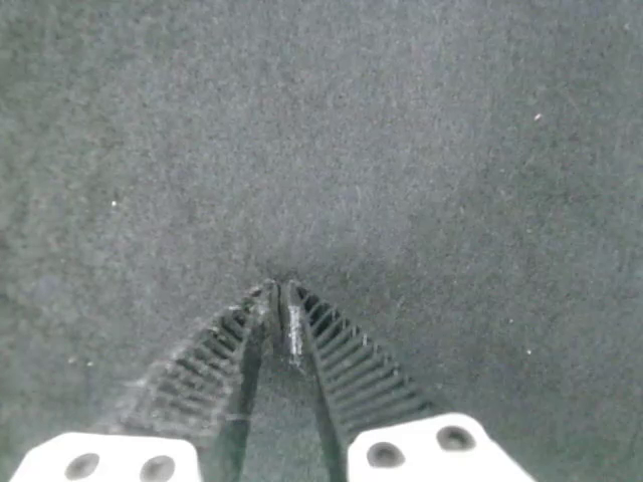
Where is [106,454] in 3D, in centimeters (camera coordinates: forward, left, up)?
(6.9, 3.1, -3.3)

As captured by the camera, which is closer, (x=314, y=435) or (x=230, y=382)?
(x=230, y=382)

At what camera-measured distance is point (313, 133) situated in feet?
0.402

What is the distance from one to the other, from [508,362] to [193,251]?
0.318ft

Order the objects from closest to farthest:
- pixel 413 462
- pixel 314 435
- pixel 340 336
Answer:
1. pixel 413 462
2. pixel 340 336
3. pixel 314 435

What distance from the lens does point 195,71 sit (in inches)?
4.61

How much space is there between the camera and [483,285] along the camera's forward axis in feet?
0.435

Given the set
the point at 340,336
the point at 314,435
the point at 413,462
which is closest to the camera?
the point at 413,462

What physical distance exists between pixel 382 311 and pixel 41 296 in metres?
0.090

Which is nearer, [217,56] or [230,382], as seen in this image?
[230,382]

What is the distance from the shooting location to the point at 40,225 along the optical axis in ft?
0.380

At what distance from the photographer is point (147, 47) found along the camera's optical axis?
115mm

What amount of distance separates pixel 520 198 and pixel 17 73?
0.449ft

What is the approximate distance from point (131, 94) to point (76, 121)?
15mm

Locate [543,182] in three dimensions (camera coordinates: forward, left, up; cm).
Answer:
(13.2, -6.5, 1.5)

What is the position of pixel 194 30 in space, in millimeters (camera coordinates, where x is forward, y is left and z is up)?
(116, 31, 52)

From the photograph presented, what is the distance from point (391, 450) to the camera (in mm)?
73

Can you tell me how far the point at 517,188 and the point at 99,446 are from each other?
119 millimetres

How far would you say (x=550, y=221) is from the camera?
13.3cm

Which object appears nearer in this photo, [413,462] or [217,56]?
[413,462]

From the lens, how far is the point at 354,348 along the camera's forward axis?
0.096 m

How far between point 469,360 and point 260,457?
0.216ft

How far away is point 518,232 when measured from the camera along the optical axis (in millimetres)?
133
